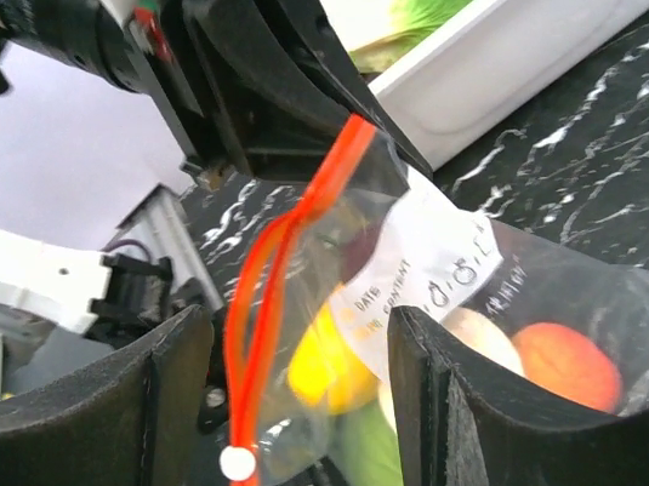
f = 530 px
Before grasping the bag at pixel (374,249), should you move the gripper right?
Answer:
Yes.
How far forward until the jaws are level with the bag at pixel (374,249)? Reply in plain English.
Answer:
Along the tool axis, the bag at pixel (374,249) sits beyond the tool tip by 5.4cm.
